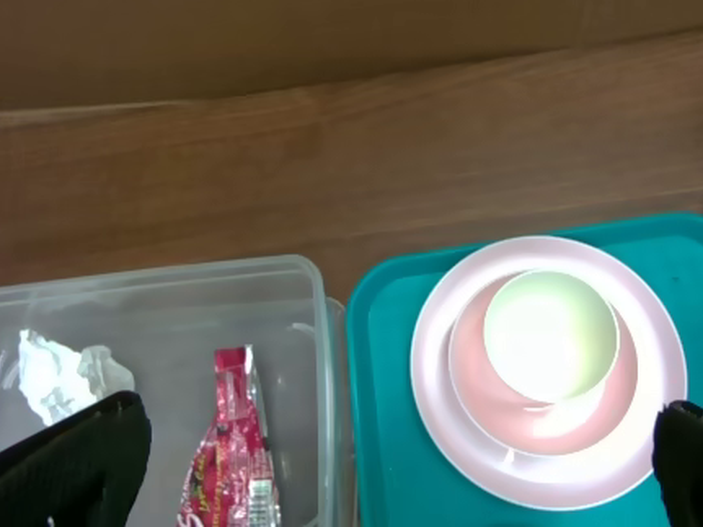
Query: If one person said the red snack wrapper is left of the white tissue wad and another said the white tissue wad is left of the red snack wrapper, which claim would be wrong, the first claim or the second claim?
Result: the first claim
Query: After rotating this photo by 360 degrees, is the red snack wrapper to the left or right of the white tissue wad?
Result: right
